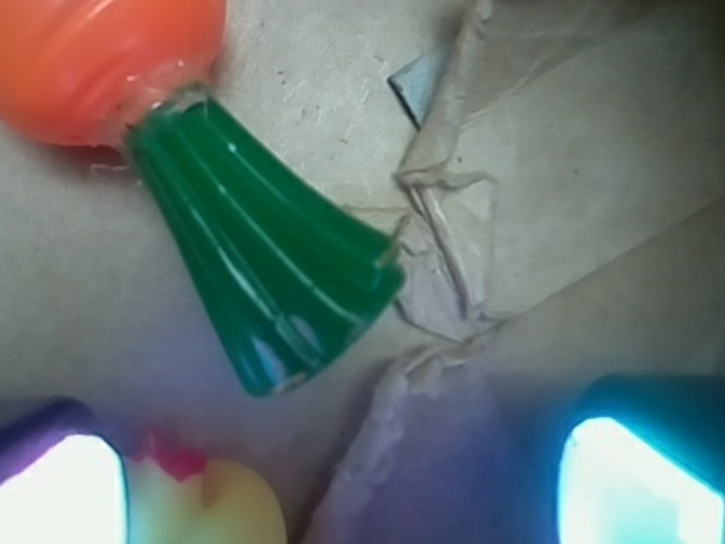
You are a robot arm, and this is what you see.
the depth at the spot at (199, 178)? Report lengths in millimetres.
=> 57 mm
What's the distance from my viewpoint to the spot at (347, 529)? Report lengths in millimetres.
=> 82 mm
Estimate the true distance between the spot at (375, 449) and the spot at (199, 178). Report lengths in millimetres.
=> 46 mm
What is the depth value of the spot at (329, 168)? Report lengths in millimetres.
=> 80 mm
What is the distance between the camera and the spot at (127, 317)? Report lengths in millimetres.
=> 75 mm
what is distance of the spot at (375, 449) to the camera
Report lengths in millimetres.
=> 82 mm
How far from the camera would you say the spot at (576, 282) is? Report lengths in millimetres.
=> 86 mm
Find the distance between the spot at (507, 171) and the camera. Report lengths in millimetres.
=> 83 mm
